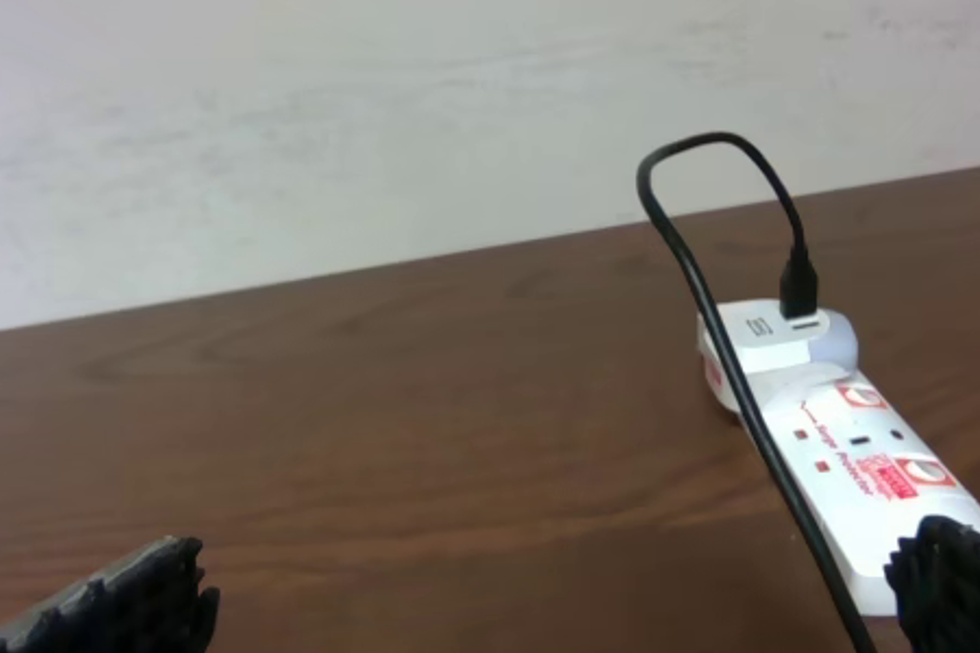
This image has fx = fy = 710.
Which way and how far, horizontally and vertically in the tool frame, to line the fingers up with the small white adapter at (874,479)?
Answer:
141 mm to the right, 103 mm down
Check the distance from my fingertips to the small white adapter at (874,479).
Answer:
244 mm
